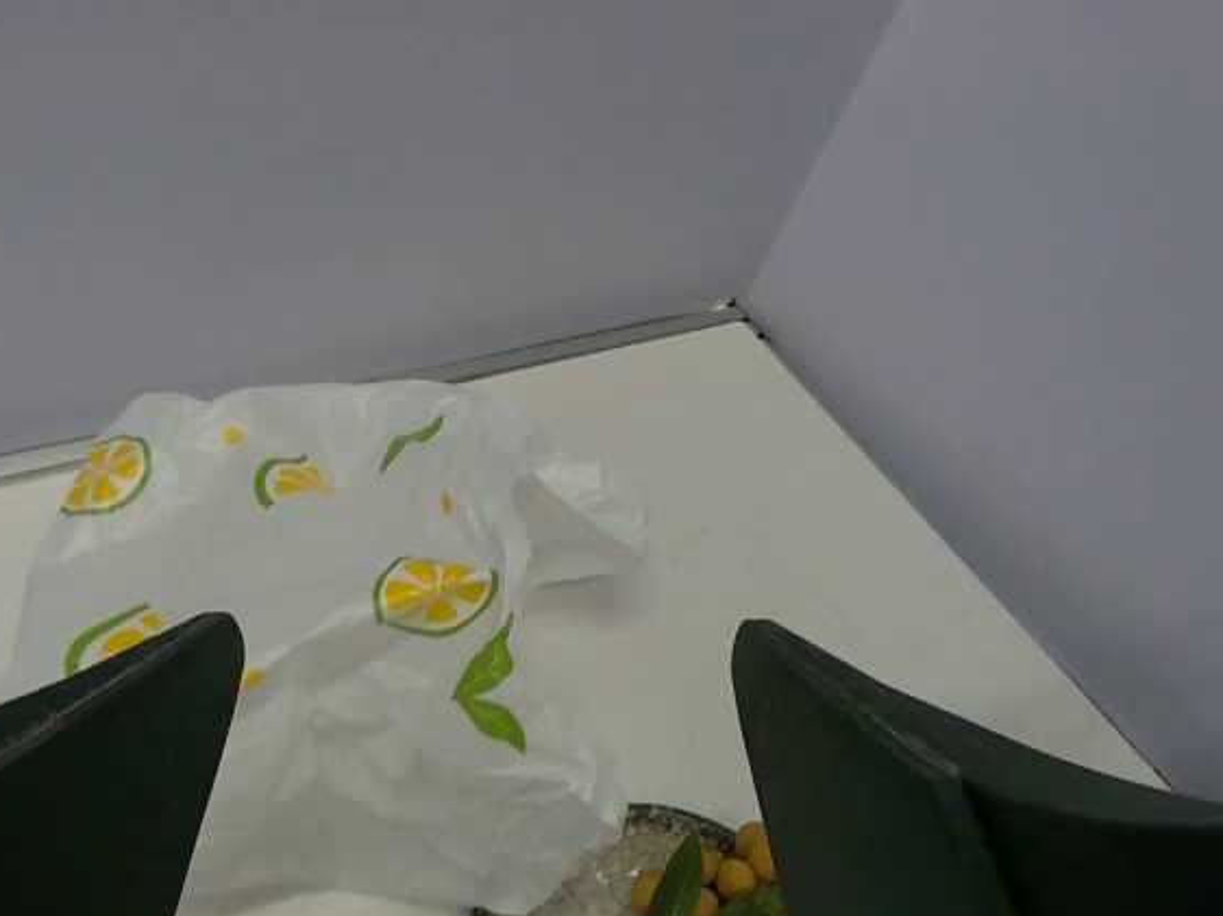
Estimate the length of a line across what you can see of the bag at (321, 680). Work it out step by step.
Actual size ~ 31.5 cm
Opposite edges: (316, 385), (326, 888)
Size in the image = sqrt((326 - 316)**2 + (888 - 385)**2) = 503 px
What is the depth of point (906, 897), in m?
0.084
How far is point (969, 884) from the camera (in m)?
0.072
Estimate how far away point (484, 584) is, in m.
0.425
